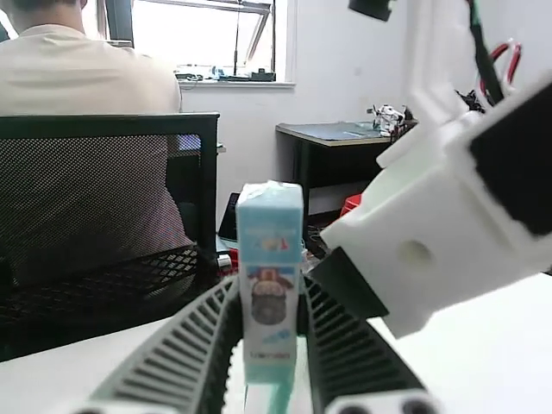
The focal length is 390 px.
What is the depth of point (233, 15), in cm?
213.9
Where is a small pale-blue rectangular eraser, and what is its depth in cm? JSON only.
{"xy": [270, 234], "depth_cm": 10.6}
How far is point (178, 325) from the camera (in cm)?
9.9
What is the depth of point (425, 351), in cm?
42.9
